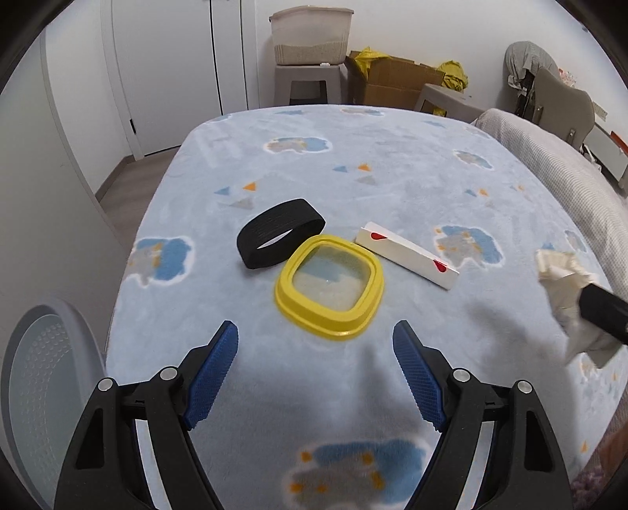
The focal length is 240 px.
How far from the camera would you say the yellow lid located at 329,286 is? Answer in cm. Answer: 16.9
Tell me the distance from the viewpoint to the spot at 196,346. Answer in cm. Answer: 13.9
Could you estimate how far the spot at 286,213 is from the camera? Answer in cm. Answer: 15.2
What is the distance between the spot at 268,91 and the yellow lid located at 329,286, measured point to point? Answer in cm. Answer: 135.9
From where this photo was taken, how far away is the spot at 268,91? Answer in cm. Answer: 106.0
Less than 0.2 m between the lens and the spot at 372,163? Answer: Nope
